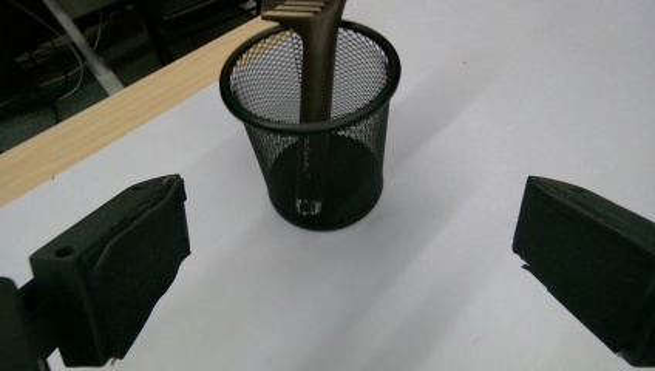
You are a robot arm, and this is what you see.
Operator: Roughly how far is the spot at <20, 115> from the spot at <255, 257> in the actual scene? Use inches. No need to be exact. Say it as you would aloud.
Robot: Sixty-five inches.
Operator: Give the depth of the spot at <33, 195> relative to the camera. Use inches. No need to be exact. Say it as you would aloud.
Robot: Ten inches.
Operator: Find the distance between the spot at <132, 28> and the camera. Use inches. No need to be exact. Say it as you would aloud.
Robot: Sixty-four inches.
